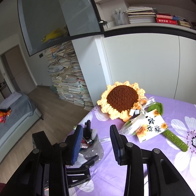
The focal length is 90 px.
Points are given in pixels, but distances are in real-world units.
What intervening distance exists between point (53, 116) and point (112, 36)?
4.368ft

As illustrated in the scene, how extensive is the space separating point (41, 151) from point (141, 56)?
25.16 inches

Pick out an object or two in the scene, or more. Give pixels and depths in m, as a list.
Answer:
- crochet sunflower (121,100): 0.339 m

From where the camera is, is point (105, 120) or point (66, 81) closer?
point (105, 120)

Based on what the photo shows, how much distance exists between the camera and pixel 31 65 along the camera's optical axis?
2523mm

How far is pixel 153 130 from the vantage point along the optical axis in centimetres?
24.4

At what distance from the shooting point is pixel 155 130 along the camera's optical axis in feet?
0.788

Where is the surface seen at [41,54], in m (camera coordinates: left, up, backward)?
(1.382, 1.085, -1.797)

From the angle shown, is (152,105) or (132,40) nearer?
(152,105)

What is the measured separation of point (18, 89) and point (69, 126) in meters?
3.163

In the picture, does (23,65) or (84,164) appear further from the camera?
(23,65)

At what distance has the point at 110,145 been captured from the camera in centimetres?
27.3

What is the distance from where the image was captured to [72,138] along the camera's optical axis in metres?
0.088

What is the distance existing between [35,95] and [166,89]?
309.9 centimetres

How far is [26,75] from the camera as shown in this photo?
2.816 m

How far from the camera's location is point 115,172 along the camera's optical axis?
19.2cm

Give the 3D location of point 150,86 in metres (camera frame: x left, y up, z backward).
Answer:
(-0.378, 0.084, -0.599)

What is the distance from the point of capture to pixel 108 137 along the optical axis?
0.973 ft
